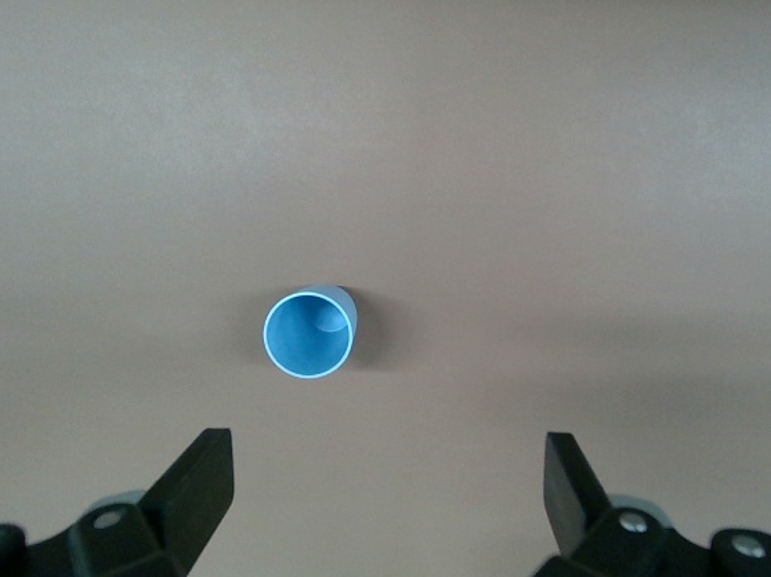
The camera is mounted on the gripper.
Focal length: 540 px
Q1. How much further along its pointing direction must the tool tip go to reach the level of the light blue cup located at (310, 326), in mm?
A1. Around 389 millimetres

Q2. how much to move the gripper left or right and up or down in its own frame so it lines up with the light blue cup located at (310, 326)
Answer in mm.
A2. Left: 109 millimetres and down: 66 millimetres

